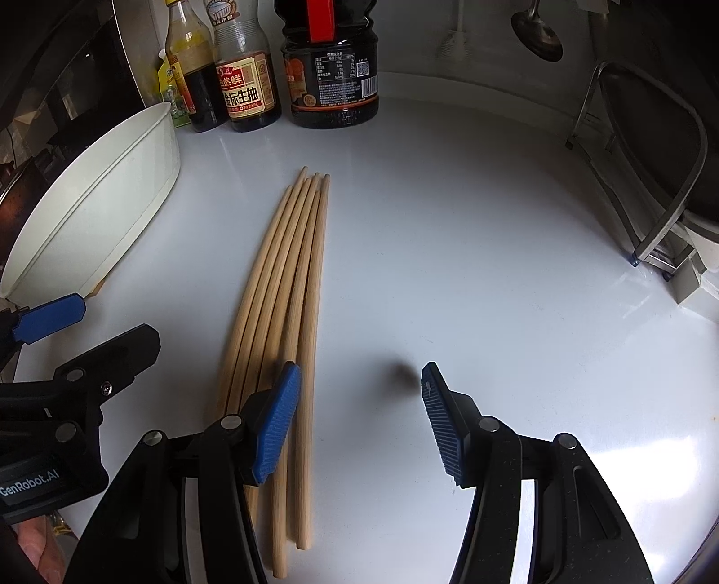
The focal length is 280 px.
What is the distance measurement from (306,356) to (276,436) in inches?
2.09

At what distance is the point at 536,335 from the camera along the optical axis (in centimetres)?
13.5

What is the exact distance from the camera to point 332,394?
126 millimetres

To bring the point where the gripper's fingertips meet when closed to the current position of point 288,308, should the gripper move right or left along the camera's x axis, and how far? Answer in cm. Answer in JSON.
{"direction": "left", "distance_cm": 4.0}

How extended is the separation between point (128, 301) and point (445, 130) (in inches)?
13.46

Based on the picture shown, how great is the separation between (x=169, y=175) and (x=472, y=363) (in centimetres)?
29.2

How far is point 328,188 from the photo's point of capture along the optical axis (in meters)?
0.19

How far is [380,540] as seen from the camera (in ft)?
0.30

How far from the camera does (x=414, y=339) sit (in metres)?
0.14

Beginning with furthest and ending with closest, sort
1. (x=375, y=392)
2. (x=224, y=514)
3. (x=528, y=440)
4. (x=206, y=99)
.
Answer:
(x=206, y=99) → (x=375, y=392) → (x=528, y=440) → (x=224, y=514)

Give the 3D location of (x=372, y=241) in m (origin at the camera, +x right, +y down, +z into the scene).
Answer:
(0.007, -0.040, 0.169)

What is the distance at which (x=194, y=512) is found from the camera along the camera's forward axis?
9.2 centimetres

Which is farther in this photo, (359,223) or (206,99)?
(206,99)

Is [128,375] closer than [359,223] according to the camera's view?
Yes

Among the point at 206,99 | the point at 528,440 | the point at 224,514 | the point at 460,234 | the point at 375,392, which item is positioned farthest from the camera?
the point at 206,99

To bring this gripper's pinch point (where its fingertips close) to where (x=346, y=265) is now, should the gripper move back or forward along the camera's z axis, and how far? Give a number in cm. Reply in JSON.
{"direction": "forward", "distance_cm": 3.1}

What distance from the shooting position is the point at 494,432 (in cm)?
6.9

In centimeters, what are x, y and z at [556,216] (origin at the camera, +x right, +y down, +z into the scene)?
(16.6, -7.6, 18.3)

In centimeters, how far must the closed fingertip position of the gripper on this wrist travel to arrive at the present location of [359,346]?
1.8

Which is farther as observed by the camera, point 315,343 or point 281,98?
point 281,98

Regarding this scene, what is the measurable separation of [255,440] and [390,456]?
66 millimetres

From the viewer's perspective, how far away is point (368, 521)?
0.10 m

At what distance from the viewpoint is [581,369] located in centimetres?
12.3

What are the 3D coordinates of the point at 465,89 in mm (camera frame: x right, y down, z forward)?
(140, -289, 264)

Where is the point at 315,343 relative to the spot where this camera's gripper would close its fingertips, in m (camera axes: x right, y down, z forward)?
(-0.024, -0.018, 0.008)

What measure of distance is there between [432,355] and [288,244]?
0.11 metres

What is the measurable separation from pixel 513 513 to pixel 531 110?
43.1 centimetres
